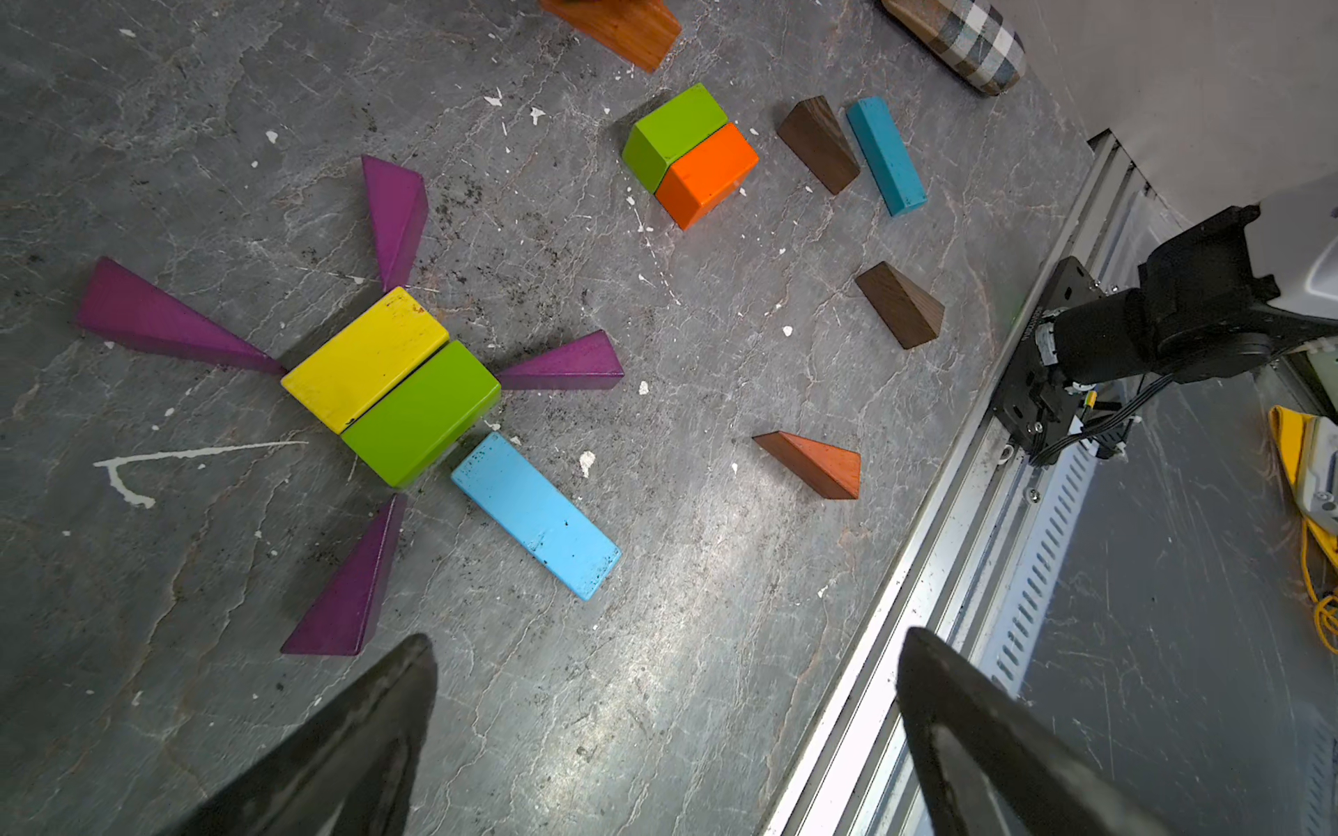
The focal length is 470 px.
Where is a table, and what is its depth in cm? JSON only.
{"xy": [217, 108], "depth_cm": 22.1}
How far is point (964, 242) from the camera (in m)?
0.40
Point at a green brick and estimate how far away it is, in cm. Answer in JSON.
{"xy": [420, 413], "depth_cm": 20.1}
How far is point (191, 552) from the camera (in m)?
0.19
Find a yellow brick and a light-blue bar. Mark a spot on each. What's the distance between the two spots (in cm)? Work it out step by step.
Yellow brick: at (366, 357), depth ~ 19.8 cm
Light-blue bar: at (536, 513), depth ~ 22.4 cm
Gap across the image ~ 9.4 cm
Depth gap = 22.4 - 19.8 = 2.6 cm
Total distance = sqrt(gap across the image**2 + depth gap**2) = sqrt(9.4**2 + 2.6**2) = 9.8 cm
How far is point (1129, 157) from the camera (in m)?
0.54
